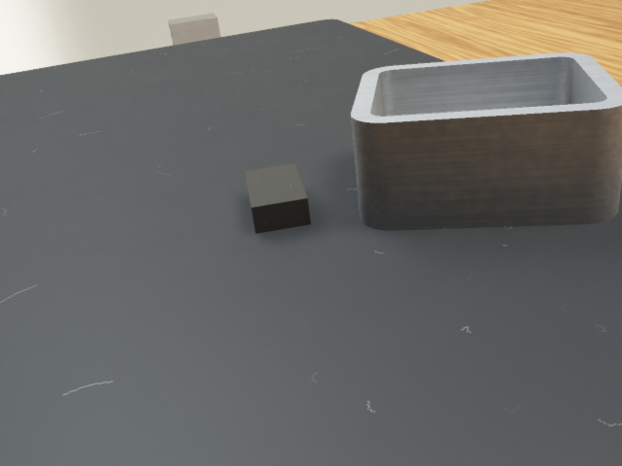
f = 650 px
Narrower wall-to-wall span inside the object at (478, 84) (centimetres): 6.5
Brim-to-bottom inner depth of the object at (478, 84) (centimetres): 3.4
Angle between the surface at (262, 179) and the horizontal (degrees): 0
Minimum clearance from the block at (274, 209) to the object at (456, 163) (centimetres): 1.9
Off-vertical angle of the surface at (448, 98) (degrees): 0
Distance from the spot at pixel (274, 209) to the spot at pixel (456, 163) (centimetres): 6.9
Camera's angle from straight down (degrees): 63
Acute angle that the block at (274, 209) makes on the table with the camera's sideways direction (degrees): 81
